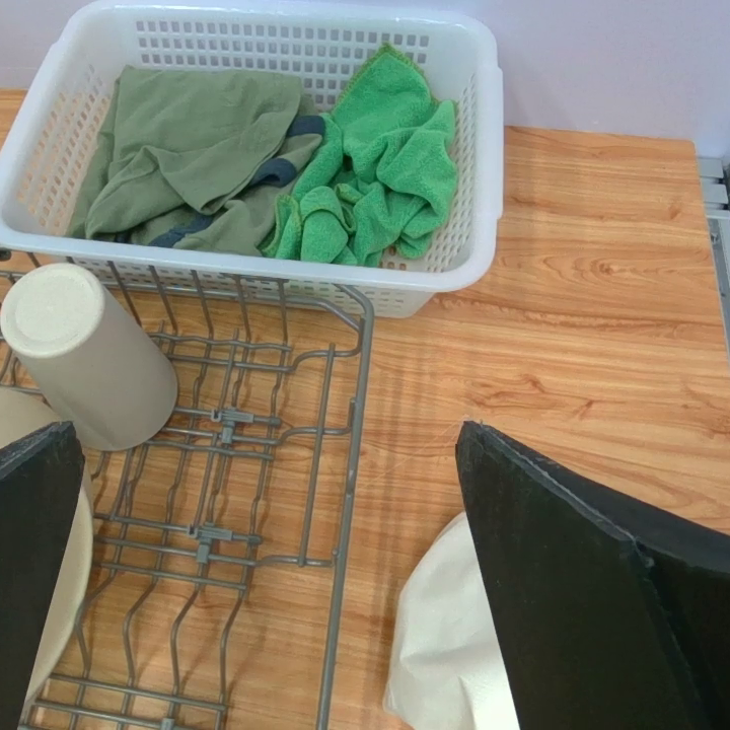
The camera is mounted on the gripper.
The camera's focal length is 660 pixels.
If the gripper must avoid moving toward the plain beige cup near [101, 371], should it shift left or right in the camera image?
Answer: right
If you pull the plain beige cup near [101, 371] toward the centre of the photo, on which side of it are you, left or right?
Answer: right
